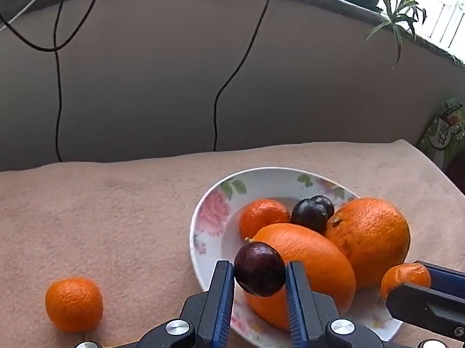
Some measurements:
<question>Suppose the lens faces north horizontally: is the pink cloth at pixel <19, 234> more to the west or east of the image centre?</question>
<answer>west</answer>
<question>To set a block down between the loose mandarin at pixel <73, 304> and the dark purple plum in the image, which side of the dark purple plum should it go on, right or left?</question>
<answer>left</answer>
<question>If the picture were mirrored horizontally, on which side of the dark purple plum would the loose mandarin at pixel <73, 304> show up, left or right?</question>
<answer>right</answer>
